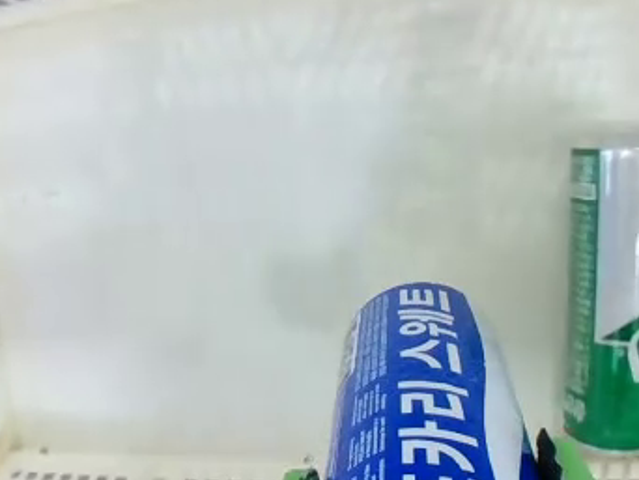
1. How far does point <540, 365> lie from the point of view of this shot in m? Leave out the unit.
0.31
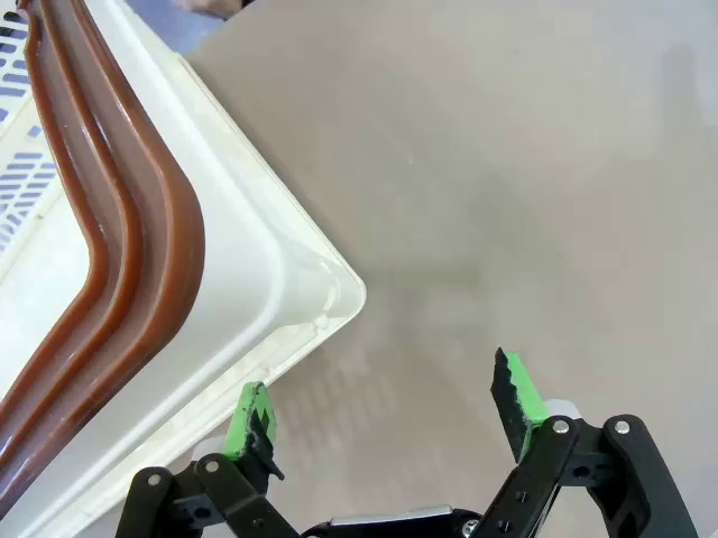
2. How far does point <678, 298> lie from the point of view of this shot in m? Leave out the unit.
0.22
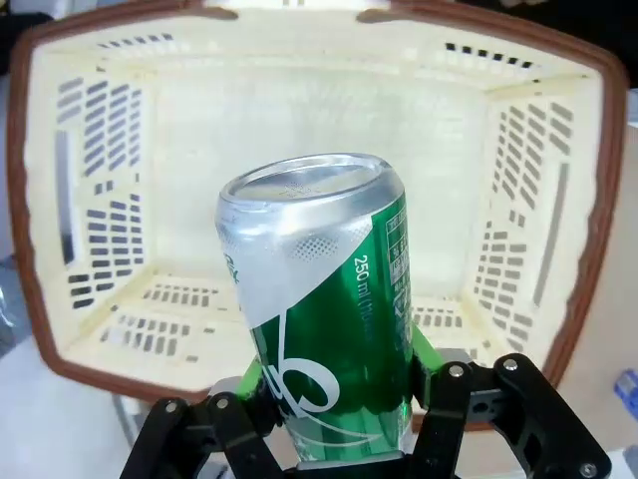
3. How far does point <320, 225> lie from the point of view of this shot in m? Leave out the unit.
0.08
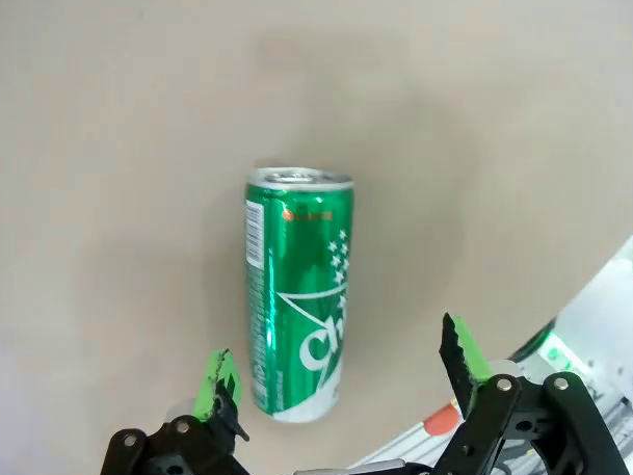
4. How far does point <56, 6> lie from the point of view of this shot in m? Leave out the unit.
0.15
